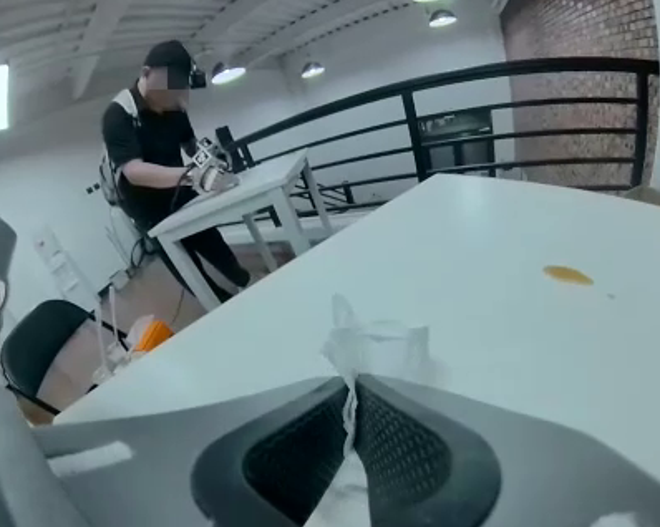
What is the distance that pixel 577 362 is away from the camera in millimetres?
84

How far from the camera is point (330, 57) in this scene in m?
4.764

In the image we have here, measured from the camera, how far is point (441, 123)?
522.2cm

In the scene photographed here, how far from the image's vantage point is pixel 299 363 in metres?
0.156

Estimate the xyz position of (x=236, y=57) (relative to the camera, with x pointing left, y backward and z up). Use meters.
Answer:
(2.051, -4.168, 4.227)

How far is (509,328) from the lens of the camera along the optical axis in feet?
0.384

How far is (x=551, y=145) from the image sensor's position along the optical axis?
2.430 m

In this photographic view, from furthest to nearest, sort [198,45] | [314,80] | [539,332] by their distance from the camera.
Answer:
[314,80], [198,45], [539,332]

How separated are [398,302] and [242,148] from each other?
7.139ft

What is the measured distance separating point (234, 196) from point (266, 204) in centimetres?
10.8

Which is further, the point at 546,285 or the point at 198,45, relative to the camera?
the point at 198,45

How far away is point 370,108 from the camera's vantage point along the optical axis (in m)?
4.918

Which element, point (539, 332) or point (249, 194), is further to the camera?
point (249, 194)

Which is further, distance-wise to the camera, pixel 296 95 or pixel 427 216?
pixel 296 95

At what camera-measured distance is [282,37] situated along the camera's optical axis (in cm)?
382.7

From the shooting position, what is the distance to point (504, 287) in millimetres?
141

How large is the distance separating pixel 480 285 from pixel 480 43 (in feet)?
21.411

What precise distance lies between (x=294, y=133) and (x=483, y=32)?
490.8cm

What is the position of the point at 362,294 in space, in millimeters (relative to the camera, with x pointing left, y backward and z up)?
(-24, -189, -24)

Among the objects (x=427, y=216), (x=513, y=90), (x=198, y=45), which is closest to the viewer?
(x=427, y=216)

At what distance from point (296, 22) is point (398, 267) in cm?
560.3

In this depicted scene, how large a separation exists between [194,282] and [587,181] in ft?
10.661

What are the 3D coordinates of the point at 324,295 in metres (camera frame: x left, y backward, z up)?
(0.005, -0.204, -0.026)
